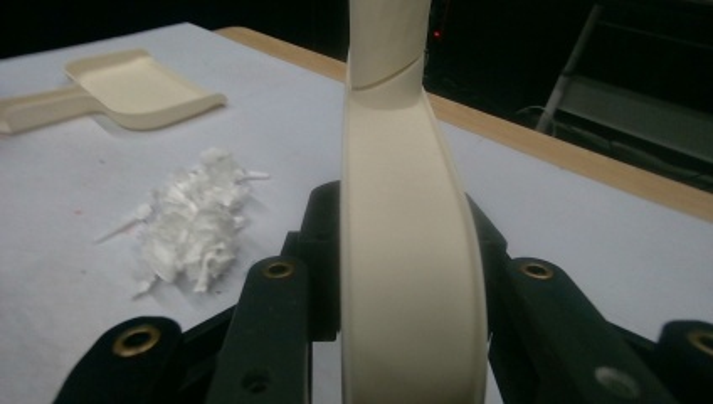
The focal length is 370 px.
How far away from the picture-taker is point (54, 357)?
0.593 feet

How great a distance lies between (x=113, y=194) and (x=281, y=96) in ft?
0.69

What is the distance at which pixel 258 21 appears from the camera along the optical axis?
1.27 m

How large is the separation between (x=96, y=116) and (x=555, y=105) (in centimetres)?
158.2

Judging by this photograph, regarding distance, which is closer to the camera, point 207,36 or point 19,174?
point 19,174

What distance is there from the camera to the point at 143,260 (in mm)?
231

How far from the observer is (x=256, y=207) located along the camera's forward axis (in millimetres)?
275

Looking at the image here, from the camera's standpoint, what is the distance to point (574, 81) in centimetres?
141.1

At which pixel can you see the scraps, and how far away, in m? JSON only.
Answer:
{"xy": [190, 221], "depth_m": 0.229}

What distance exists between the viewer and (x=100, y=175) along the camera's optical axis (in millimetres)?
289

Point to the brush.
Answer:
(404, 209)

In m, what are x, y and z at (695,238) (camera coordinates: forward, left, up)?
(0.282, -0.264, -0.028)

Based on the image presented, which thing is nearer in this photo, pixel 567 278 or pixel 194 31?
pixel 567 278

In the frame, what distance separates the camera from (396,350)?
6.5 centimetres

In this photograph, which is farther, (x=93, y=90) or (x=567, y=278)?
(x=93, y=90)

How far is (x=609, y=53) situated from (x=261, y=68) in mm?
1360

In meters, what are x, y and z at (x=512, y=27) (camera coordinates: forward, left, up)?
(1.529, -0.658, 0.732)

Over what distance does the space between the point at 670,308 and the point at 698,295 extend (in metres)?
0.03

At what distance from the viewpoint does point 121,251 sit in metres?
0.23
